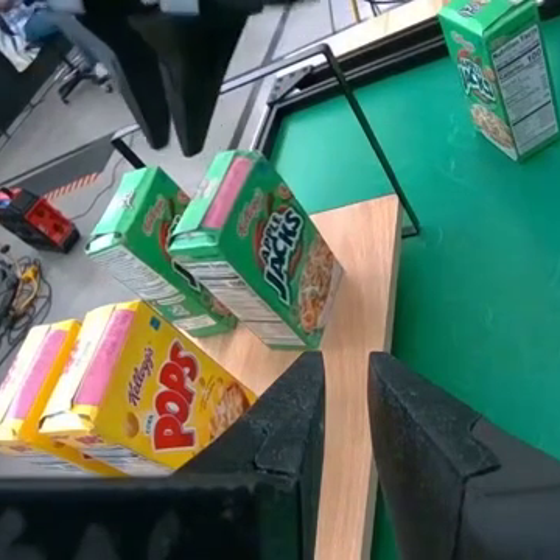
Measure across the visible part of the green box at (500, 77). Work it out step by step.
Physical size ≈ 6.8 cm
Opposite edges: (462, 85), (547, 68)
Size in pixels = √((547 − 462)² + (85 − 68)²) = 87 px
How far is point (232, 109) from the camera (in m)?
2.91
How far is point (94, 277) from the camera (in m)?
2.53
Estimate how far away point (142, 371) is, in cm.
26.3
